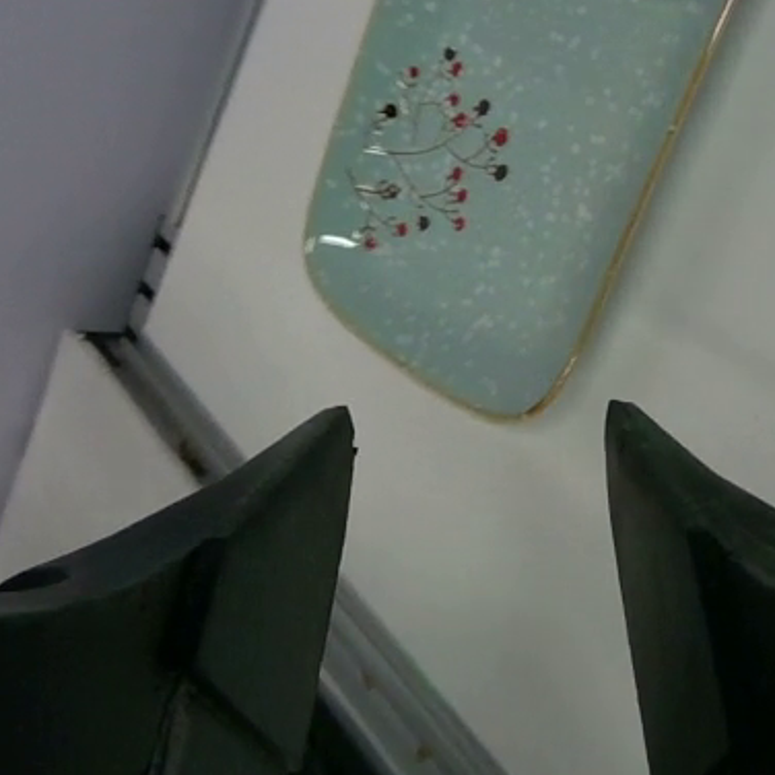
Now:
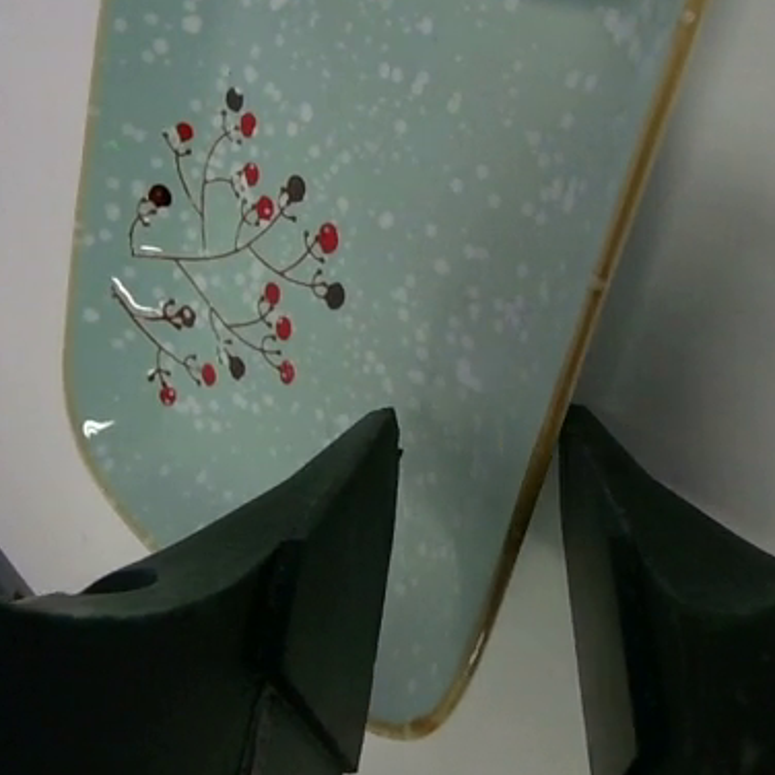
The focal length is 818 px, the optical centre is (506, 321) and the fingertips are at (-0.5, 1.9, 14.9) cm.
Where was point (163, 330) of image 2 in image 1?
[375, 200]
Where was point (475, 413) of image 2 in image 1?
[586, 233]
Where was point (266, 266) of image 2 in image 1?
[455, 157]
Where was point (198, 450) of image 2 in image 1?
[388, 278]
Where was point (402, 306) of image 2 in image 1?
[546, 174]
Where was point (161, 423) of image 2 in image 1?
[364, 261]
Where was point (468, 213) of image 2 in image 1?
[595, 116]
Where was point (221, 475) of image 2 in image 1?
[402, 292]
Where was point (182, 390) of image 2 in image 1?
[381, 239]
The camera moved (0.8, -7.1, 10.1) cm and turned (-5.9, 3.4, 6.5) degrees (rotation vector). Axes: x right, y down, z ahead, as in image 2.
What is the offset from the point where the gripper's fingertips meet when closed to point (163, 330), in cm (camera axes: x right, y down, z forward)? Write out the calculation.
In image 1: (375, 200)
Lens distortion: small
With the camera's turn undone = (375, 200) rotated by (5.9, -3.4, -6.5) degrees = (303, 130)
Disparity in y = 130 - 330 = -200 px
Pixels from centre = 130 - 321 = -191 px
Depth = (focal length × move down - pixels from centre × move ahead) / disparity = (818 × (-7.1) - (-191) × 10.1) / (-200) = (-5807.8 - (-1929.1)) / (-200) = -3878.7 / (-200) = 19.4 cm
Right of the camera = (x - centre x) × depth / focal length = (163 - 506) × 19.4 / 818 = -8.1 cm
Down from the camera = (y - centre y) × depth / focal length = (330 - 321) × 19.4 / 818 = 0.2 cm
From the fingertips = (right, down, depth) - fingertips = (-8.1, 0.2, 19.4) - (-0.5, 1.9, 14.9) = (-7.6, -1.7, 4.5) cm
Between the fingers? no
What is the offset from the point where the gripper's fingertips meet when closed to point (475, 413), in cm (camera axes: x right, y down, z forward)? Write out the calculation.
In image 1: (586, 233)
Lens distortion: small
With the camera's turn undone = (586, 233) rotated by (5.9, -3.4, -6.5) degrees = (523, 141)
Disparity in y = 141 - 413 = -272 px
Pixels from centre = 141 - 321 = -180 px
Depth = (focal length × move down - pixels from centre × move ahead) / disparity = (818 × (-7.1) - (-180) × 10.1) / (-272) = (-5807.8 - (-1818)) / (-272) = -3989.8 / (-272) = 14.7 cm
Right of the camera = (x - centre x) × depth / focal length = (475 - 506) × 14.7 / 818 = -0.6 cm
Down from the camera = (y - centre y) × depth / focal length = (413 - 321) × 14.7 / 818 = 1.7 cm
From the fingertips = (right, down, depth) - fingertips = (-0.6, 1.7, 14.7) - (-0.5, 1.9, 14.9) = (-0.1, -0.2, -0.2) cm
Between the fingers? yes
